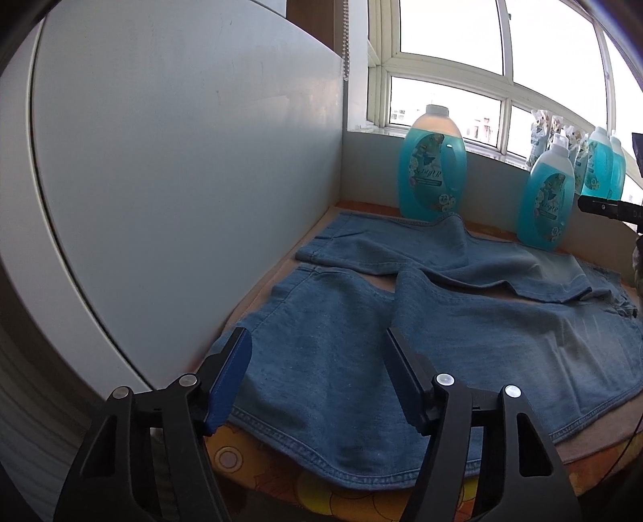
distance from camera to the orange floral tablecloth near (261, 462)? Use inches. 5 in
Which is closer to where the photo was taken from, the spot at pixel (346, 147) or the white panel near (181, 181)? The white panel near (181, 181)
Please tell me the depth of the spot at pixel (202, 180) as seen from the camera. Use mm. 197 mm
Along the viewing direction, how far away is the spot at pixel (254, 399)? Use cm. 17 cm
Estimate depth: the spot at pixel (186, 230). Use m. 0.19 m
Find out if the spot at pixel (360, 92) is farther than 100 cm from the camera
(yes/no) No
